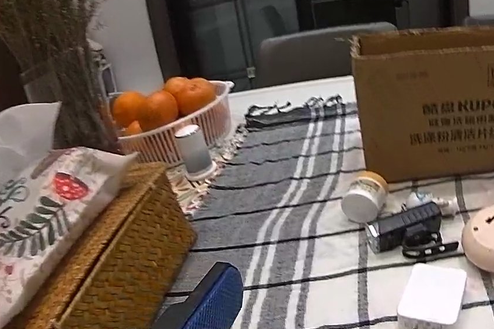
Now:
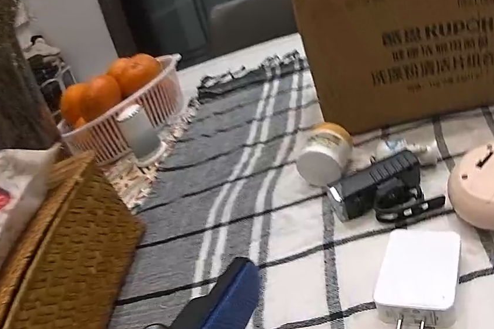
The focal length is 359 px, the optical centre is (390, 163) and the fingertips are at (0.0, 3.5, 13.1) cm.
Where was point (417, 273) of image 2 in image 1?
[432, 296]
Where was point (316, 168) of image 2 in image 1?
[357, 208]
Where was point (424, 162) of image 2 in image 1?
[445, 213]
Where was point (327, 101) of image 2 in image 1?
[371, 153]
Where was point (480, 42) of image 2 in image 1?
out of view
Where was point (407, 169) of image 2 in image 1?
[431, 217]
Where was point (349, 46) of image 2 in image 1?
[395, 111]
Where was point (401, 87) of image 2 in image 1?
[433, 148]
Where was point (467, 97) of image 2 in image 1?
[486, 162]
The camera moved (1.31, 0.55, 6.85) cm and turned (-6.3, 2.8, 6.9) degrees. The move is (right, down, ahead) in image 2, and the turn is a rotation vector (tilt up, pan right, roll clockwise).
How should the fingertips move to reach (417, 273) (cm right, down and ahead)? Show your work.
Match in image 1: (432, 296)
Lens distortion: too large to triangulate
Depth by eye: about 19.0 cm
Right of the camera: about 1.5 cm
Down from the camera: about 6.0 cm
From the fingertips = (right, down, depth) - fingertips = (1.5, 6.0, 19.0) - (0.0, 3.5, 13.1) = (1.5, 2.5, 5.9) cm
Would closing now pinch that exact spot? no
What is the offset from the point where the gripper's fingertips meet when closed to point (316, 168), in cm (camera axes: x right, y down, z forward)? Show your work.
Match in image 1: (357, 208)
Lens distortion: small
Without the rotation = (357, 208) rotated by (6.3, -2.8, -6.9) degrees = (343, 173)
Parallax in x = 343 - 316 = 27 px
Pixels from centre = 343 - 390 = -47 px
Depth = (focal length * move right - pixels from centre * move ahead) / parallax = (359 * 1.31 - (-47) * 6.85) / 27 = (470.29 - (-321.95)) / 27 = 792.24 / 27 = 29.3 cm
Right of the camera = (x - centre x) * depth / focal length = (316 - 390) * 29.3 / 359 = -6.0 cm
Down from the camera = (y - centre y) * depth / focal length = (168 - 163) * 29.3 / 359 = 0.4 cm
From the fingertips = (right, down, depth) - fingertips = (-6.0, 0.4, 29.3) - (0.0, 3.5, 13.1) = (-6.0, -3.1, 16.2) cm
Would closing now pinch that exact spot? no
